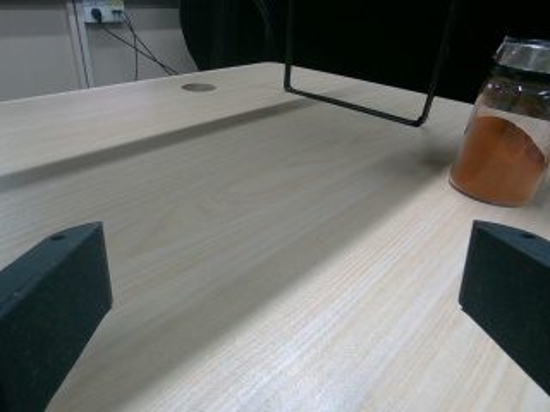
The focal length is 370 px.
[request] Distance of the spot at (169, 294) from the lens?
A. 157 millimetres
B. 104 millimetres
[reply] A
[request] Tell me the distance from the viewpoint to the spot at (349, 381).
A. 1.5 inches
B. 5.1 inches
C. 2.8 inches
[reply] B
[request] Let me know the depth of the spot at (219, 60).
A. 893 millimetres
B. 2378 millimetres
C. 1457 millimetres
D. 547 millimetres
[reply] C
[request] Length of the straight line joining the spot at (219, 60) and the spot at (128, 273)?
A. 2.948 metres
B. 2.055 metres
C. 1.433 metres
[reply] C
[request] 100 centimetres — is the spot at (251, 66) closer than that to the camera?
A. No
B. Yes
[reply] B
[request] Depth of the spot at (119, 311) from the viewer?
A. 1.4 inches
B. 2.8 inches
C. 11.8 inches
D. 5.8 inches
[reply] D
